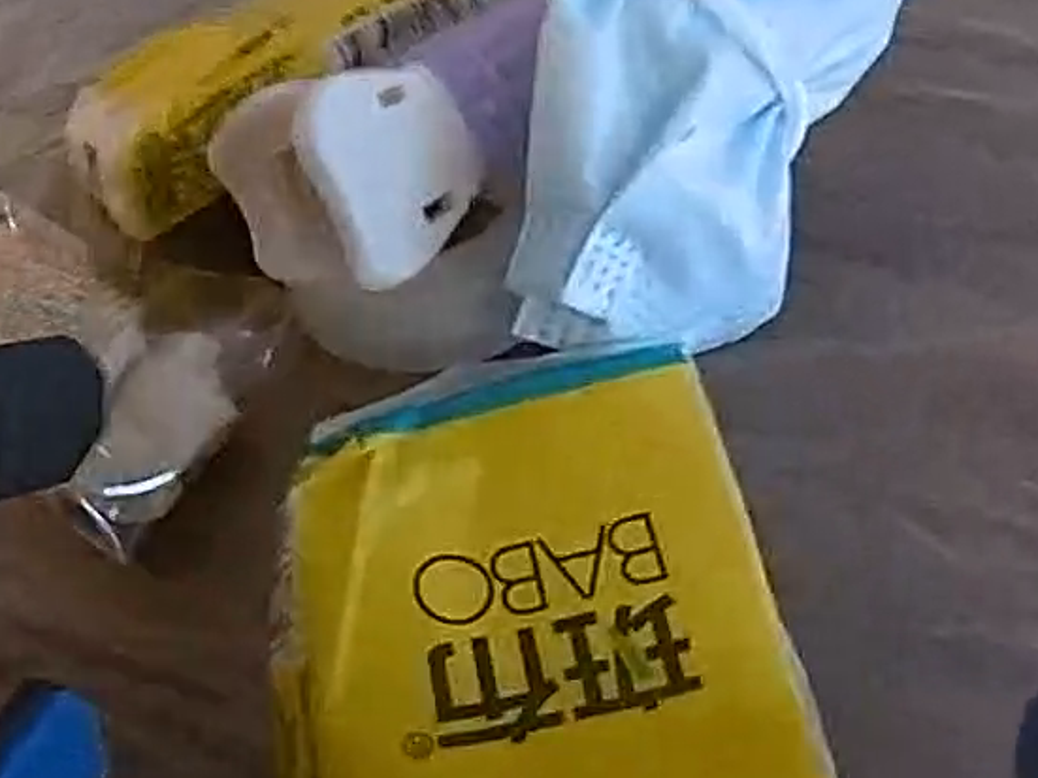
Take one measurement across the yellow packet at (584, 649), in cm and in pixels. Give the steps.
Physical size ≈ 6.1 cm
Endpoints: (280, 734), (772, 597)
Apparent size = √((772 − 280)² + (734 − 597)²) = 511 px
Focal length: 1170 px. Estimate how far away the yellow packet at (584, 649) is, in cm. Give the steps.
Depth = focal length × physical size / apparent size = 1170 × 6.1 / 511 = 14.0 cm
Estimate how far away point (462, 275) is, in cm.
17.1
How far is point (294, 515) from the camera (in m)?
0.147
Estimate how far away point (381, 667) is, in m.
0.133
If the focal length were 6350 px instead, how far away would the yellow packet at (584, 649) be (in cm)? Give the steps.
Depth = focal length × physical size / apparent size = 6350 × 6.1 / 511 = 75.8 cm
